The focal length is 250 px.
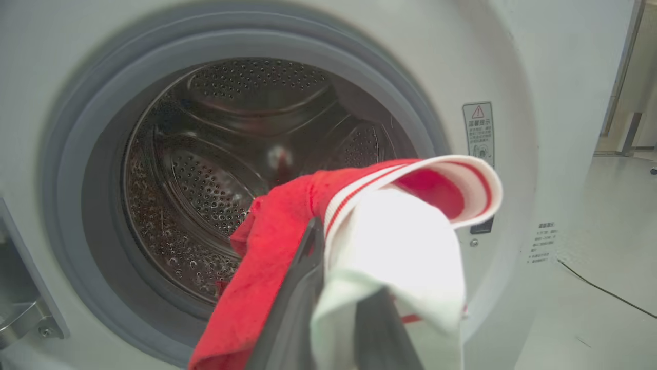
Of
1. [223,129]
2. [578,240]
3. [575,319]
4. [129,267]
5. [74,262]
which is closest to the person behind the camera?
[74,262]

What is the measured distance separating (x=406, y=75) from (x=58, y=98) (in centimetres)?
22.8

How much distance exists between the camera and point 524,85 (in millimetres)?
177

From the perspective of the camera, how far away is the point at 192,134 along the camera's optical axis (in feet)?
1.619

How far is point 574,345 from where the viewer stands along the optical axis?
60.9 cm

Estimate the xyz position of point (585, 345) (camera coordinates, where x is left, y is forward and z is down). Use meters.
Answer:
(-0.663, 0.609, 0.381)

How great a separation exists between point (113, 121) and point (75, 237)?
9.1 cm

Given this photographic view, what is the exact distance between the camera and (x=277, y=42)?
15.4 centimetres

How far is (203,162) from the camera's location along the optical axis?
520 millimetres

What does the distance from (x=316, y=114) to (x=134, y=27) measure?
33.6cm

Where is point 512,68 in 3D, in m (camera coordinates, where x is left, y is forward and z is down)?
(-0.131, 0.174, -0.094)

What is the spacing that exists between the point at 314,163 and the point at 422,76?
0.353 metres

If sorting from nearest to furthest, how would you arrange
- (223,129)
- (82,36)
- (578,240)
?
(82,36)
(223,129)
(578,240)

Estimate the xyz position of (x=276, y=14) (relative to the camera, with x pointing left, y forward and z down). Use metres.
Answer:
(0.032, 0.149, -0.112)

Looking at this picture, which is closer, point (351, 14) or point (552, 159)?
point (351, 14)

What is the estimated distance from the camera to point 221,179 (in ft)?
1.767

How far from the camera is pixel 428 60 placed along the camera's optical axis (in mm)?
173

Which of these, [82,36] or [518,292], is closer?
[82,36]

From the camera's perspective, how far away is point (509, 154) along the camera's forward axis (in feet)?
0.679

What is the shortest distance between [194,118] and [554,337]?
1.017 m

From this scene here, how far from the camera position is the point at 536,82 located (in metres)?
0.177

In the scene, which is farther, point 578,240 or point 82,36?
point 578,240

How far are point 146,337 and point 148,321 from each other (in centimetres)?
1.4
